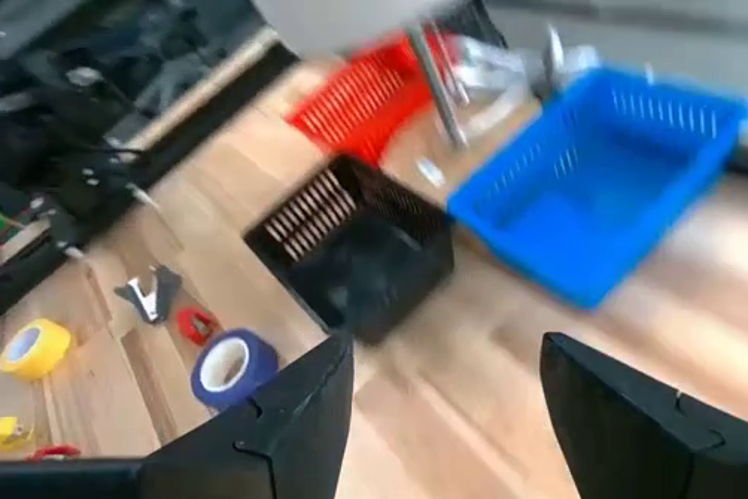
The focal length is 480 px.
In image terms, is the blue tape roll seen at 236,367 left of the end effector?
yes
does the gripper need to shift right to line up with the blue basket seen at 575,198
yes
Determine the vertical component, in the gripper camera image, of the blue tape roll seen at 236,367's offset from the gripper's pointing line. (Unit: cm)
It's 14.3 cm down.
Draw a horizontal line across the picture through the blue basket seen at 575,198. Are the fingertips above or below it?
In the picture, the fingertips are below the blue basket seen at 575,198.
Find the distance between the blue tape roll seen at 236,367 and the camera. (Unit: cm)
Maybe 36.7 cm.
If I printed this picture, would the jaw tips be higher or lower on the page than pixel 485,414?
The jaw tips are higher in the picture.
